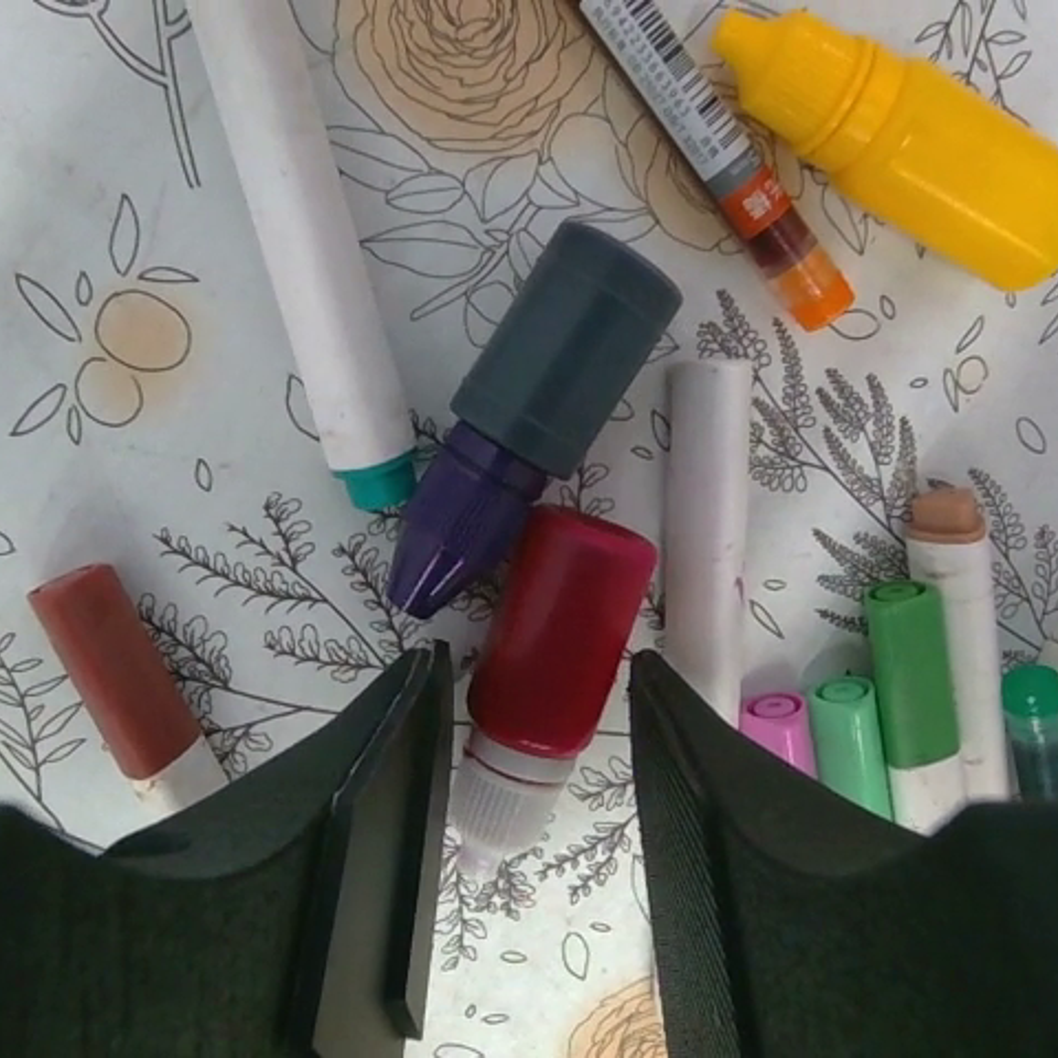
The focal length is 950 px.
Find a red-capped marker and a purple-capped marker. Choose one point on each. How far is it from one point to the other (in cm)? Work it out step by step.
Red-capped marker: pixel (580, 574), depth ≈ 13.1 cm
Purple-capped marker: pixel (594, 309), depth ≈ 12.8 cm
Offset across the image ≈ 3.6 cm
Depth offset = 13.1 − 12.8 = 0.3 cm
Straight-line distance = √(offset across the image² + depth offset²) = √(3.6² + 0.3²) = 3.6 cm
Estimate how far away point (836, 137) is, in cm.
13.1
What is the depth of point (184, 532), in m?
0.140
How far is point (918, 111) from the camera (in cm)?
13.0
